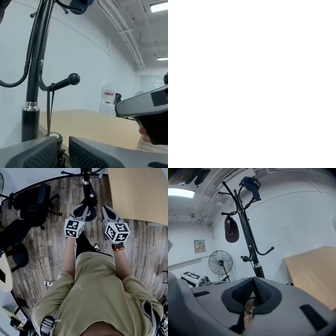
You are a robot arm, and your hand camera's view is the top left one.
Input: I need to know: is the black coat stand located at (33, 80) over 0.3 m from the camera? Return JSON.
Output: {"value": false}
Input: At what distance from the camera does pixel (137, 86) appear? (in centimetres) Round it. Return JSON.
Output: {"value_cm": 548}
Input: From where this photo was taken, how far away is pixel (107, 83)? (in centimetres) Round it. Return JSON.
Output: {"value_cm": 256}
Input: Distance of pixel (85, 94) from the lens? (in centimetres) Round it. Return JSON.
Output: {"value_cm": 180}
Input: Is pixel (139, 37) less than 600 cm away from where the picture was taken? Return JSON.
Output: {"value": true}
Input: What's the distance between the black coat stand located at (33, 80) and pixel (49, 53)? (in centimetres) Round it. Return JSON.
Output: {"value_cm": 113}
